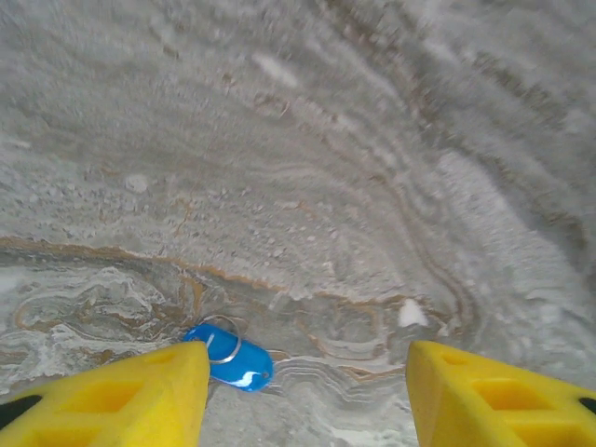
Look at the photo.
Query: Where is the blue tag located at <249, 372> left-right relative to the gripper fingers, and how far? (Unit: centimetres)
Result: Left 3 cm
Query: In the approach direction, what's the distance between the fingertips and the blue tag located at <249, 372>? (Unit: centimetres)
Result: 6 cm
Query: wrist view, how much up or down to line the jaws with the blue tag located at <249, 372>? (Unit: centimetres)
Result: Down 7 cm
